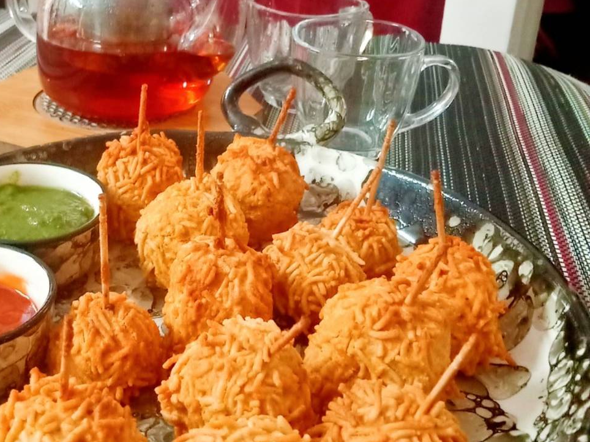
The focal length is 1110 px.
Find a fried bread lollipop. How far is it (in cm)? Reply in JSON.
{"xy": [380, 334], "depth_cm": 34.8}
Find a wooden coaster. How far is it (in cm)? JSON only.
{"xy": [39, 127], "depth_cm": 54.3}
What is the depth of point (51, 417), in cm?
30.6
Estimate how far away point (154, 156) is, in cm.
44.5
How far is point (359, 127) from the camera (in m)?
0.554
